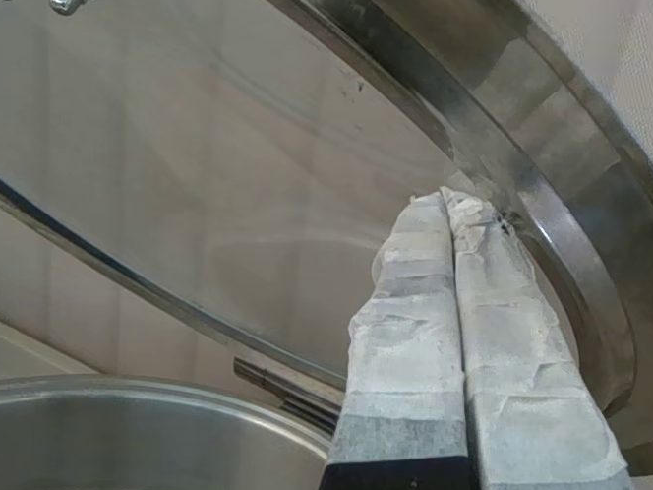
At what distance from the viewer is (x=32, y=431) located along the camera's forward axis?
0.34 m

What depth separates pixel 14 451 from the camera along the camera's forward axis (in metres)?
0.34

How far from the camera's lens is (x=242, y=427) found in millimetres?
353

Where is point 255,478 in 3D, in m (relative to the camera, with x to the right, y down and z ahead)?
(-0.038, 0.129, 0.358)

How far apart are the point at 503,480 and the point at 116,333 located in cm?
48.0

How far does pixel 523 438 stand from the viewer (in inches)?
2.93

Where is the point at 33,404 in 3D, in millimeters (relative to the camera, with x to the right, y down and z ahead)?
(-146, 80, 337)

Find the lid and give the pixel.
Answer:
(573, 153)

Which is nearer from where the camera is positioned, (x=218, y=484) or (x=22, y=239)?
(x=218, y=484)

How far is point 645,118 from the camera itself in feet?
0.98

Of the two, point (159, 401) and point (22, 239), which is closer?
point (159, 401)

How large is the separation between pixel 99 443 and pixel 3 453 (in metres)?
0.04

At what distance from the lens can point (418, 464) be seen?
0.07 metres

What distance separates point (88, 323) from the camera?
1.725 ft

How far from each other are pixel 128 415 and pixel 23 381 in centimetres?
5.4

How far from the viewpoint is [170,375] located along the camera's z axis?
0.50 m

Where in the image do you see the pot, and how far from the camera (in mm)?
(14, 448), 335 mm
